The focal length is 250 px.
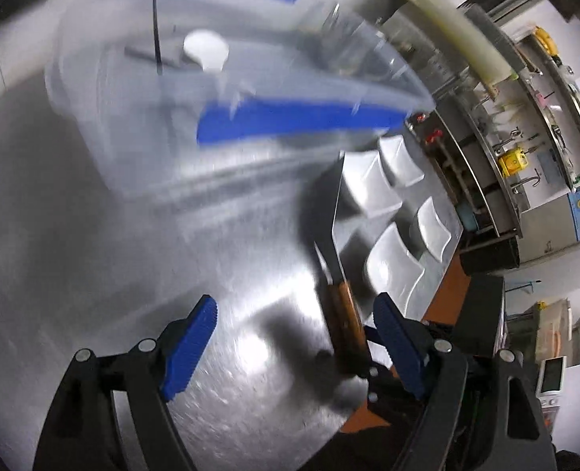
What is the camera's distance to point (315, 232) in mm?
273

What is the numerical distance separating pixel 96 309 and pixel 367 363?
0.26 meters

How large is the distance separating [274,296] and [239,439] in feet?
0.49

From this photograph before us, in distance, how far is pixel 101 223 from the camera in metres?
0.17

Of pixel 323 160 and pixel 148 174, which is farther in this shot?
pixel 323 160

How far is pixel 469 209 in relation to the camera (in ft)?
6.44

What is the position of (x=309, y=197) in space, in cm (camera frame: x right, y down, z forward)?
(2.2, -4.4, 28.5)

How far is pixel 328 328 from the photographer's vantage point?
0.811ft

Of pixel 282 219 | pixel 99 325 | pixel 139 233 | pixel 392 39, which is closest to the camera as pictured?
pixel 99 325

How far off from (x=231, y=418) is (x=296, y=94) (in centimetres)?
26.0

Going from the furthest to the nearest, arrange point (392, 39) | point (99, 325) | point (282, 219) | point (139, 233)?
point (392, 39) > point (282, 219) > point (139, 233) > point (99, 325)

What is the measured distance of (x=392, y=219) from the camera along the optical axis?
0.35 metres

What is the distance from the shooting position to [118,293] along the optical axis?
15.9 centimetres

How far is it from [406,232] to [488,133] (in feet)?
7.99

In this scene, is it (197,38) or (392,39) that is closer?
(197,38)

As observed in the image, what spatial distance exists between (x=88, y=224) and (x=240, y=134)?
15.2 cm

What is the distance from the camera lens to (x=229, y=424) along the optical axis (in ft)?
0.54

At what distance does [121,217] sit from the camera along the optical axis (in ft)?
0.58

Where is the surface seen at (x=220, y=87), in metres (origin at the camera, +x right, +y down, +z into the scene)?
(-0.036, -0.075, 0.105)

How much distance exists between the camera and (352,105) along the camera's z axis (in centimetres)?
17.8

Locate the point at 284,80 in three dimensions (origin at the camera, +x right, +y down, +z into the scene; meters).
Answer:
(-0.004, -0.094, 0.127)

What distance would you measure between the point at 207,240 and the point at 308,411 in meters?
0.20

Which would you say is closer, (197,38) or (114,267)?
(114,267)
